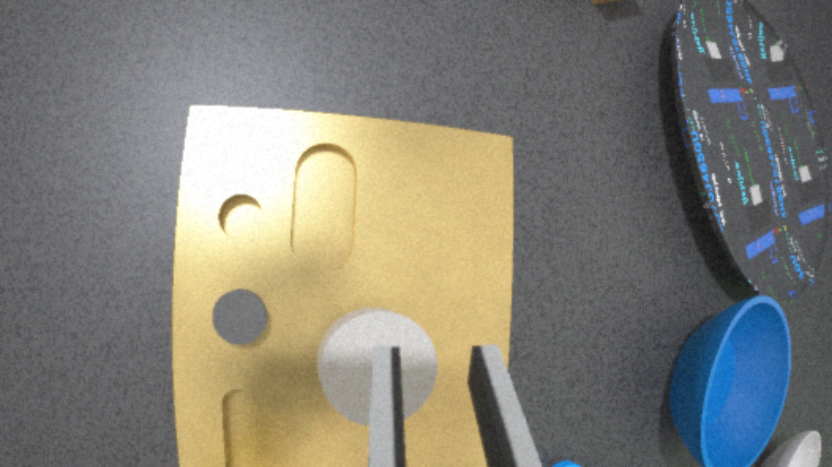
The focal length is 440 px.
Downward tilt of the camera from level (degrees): 73
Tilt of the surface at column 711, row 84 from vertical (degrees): 90
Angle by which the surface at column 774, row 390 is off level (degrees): 73
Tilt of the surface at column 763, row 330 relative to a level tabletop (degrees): 66
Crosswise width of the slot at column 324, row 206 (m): 0.02
